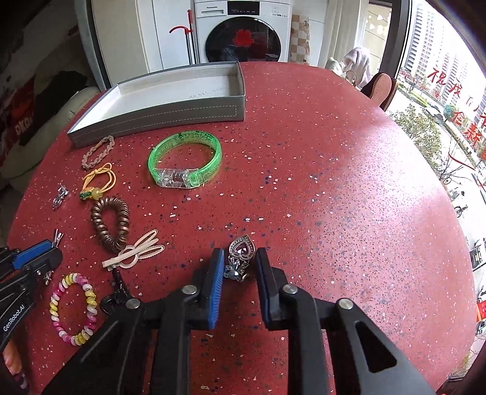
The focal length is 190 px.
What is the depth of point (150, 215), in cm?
15.0
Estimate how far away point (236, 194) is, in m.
0.16
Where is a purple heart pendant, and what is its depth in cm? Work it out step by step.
Location: (239, 255)
Edge pixels: (235, 280), (245, 234)
Apparent span = √((245 - 235)² + (280 - 234)²) = 47 px
Physical span ≈ 3.4 cm
Distance from the camera = focal length · physical span / apparent span = 190 · 3.4 / 47 = 13.7 cm
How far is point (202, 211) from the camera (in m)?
0.15
